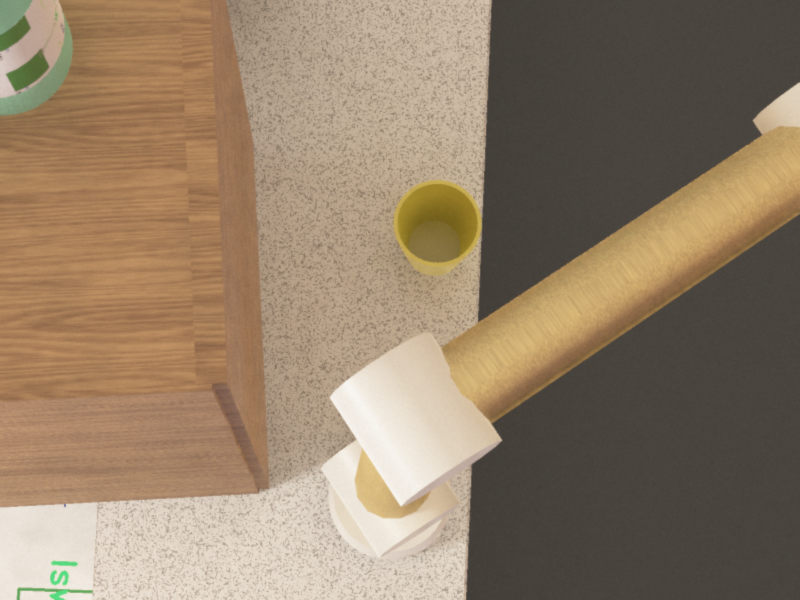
Of the cup at (437, 226) and pixel (470, 560), the camera is farther from pixel (470, 560).
Of pixel (349, 459) and pixel (489, 245), the one nearer the lens is pixel (349, 459).
Seen from the camera, pixel (337, 507) lies at a depth of 2.00 m.
Along the camera's viewing axis, pixel (695, 537) is 2.72 m out.
